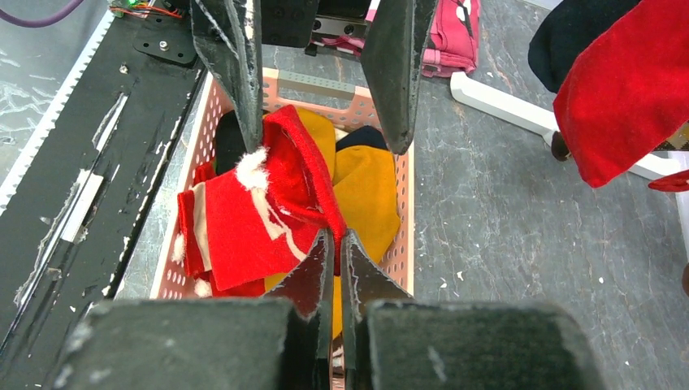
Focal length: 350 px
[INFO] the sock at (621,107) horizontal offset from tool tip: 0.160 m to the right
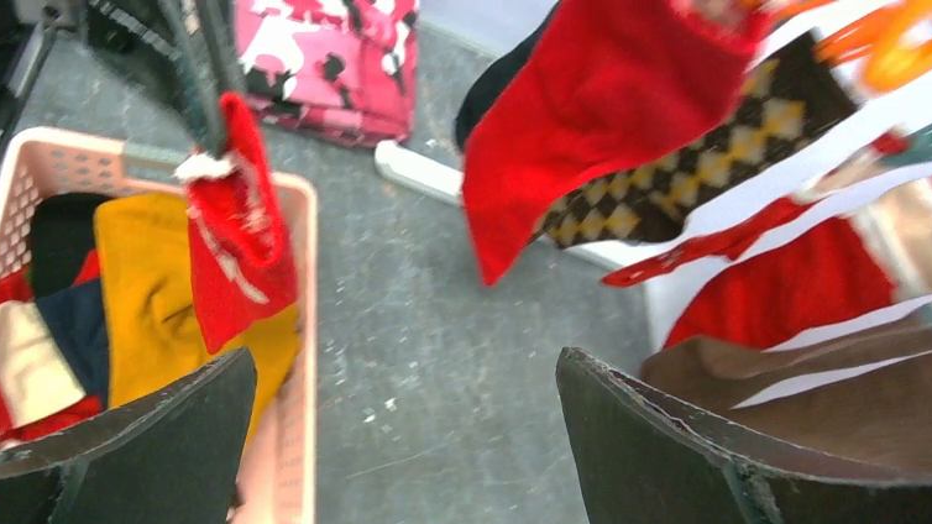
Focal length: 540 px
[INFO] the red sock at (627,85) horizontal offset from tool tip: 0.087 m to the right
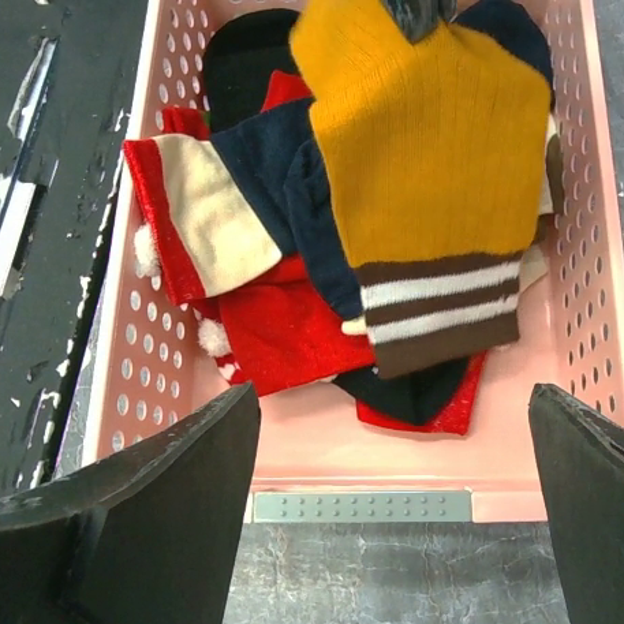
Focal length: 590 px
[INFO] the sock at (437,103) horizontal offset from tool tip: 0.014 m to the right
